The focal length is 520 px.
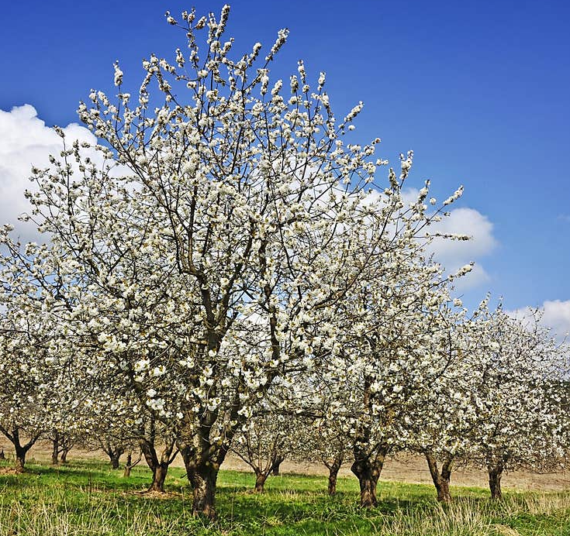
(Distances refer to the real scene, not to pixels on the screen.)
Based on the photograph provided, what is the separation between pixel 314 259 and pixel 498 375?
15108 mm

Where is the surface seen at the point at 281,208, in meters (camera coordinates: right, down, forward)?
(-0.06, -1.19, 10.57)

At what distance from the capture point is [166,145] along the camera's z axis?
11514 millimetres

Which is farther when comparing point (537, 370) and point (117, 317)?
point (537, 370)

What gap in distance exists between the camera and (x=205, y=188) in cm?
1063

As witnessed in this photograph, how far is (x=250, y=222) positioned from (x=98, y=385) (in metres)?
5.59

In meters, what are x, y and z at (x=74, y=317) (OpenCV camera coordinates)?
(-4.20, 0.99, 10.56)

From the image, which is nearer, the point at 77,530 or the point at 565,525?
the point at 77,530

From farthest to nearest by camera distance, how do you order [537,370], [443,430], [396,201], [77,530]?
[537,370] → [443,430] → [396,201] → [77,530]

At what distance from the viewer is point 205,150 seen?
10785 mm

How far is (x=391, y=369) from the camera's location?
11523 mm

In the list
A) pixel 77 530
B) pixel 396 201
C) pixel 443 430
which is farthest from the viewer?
pixel 443 430

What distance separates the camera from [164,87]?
1085cm

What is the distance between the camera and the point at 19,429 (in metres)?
30.3

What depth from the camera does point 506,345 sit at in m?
24.4

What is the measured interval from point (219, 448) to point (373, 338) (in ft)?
16.2

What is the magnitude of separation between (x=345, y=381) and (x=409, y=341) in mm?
3208

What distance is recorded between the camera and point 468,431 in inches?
633

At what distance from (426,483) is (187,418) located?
35780mm

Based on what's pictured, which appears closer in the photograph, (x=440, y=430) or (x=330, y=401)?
(x=330, y=401)

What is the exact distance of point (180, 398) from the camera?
1106cm

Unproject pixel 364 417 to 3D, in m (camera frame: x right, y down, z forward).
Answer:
(1.88, 3.56, 12.29)

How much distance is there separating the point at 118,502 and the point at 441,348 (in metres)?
9.85
